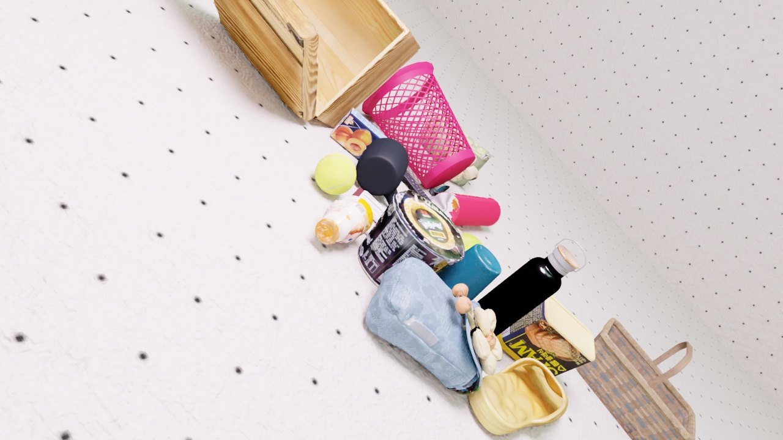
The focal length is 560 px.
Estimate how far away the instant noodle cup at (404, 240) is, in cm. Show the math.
Opposite edges: (358, 250), (464, 250)
Physical size across the line of sight: about 15.8 cm
Size in pixels = 464 - 358 = 106 px
Distance = focal length * physical size / size in pixels = 560 * 15.8 / 106 = 83.5 cm
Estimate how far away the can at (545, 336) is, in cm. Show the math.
Opposite edges: (514, 359), (573, 315)
Physical size across the line of sight: about 12.8 cm
Size in pixels = sqrt((573 - 514)^2 + (359 - 315)^2) = 74 px
Distance = focal length * physical size / size in pixels = 560 * 12.8 / 74 = 96.9 cm
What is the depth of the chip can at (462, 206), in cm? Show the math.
Opposite edges: (432, 201), (500, 210)
Physical size across the line of sight: about 14.9 cm
Size in pixels = sqrt((500 - 432)^2 + (210 - 201)^2) = 69 px
Distance = focal length * physical size / size in pixels = 560 * 14.9 / 69 = 120.9 cm
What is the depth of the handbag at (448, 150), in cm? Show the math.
Opposite edges: (422, 156), (489, 156)
Physical size across the line of sight: about 16.3 cm
Size in pixels = 489 - 422 = 67 px
Distance = focal length * physical size / size in pixels = 560 * 16.3 / 67 = 136.2 cm
